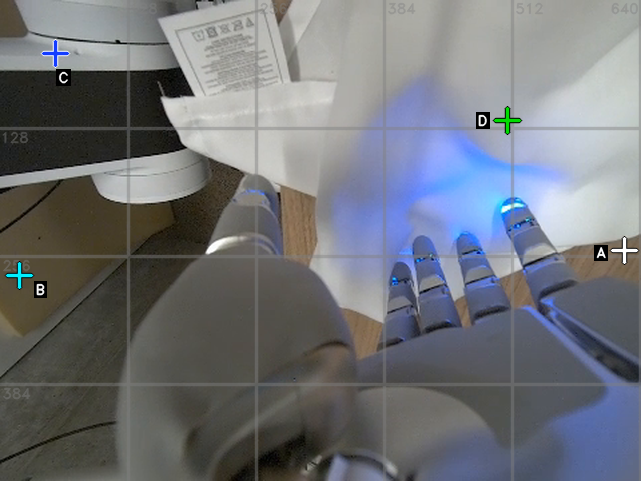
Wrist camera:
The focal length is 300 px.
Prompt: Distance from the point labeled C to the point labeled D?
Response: About 43.9cm.

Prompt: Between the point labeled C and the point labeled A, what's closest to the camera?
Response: The point labeled A.

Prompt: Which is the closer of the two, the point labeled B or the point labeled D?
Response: The point labeled D.

